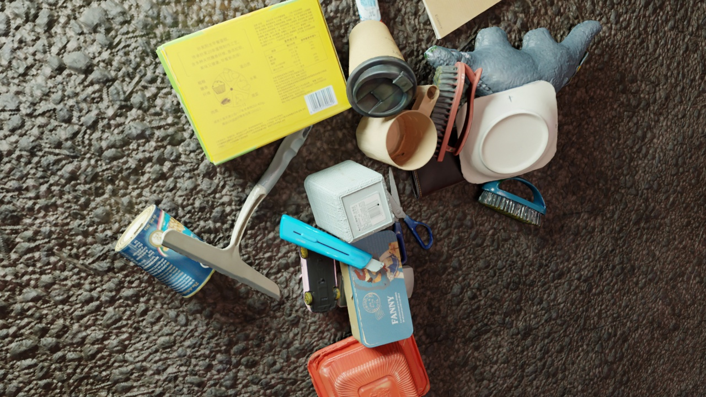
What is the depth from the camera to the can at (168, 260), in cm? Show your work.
Opposite edges: (129, 224), (209, 279)
Physical span parallel to the image plane ≈ 12.6 cm
Span in the image = sqrt((209 - 129)^2 + (279 - 224)^2) = 97 px
Focal length ≈ 510 px
Distance from the camera = focal length * physical span / span in the image = 510 * 12.6 / 97 = 66.2 cm
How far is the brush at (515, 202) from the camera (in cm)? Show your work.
Opposite edges: (481, 186), (545, 213)
Physical span parallel to the image plane ≈ 12.3 cm
Span in the image = sqrt((545 - 481)^2 + (213 - 186)^2) = 69 px
Distance from the camera = focal length * physical span / span in the image = 510 * 12.3 / 69 = 90.9 cm
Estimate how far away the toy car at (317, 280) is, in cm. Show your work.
Opposite edges: (317, 253), (323, 312)
Physical span parallel to the image plane ≈ 9.2 cm
Span in the image = sqrt((323 - 317)^2 + (312 - 253)^2) = 59 px
Distance from the camera = focal length * physical span / span in the image = 510 * 9.2 / 59 = 79.5 cm
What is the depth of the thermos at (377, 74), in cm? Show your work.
Opposite edges: (381, 21), (381, 117)
Physical span parallel to the image plane ≈ 13.0 cm
Span in the image = 117 - 21 = 96 px
Distance from the camera = focal length * physical span / span in the image = 510 * 13.0 / 96 = 69.1 cm
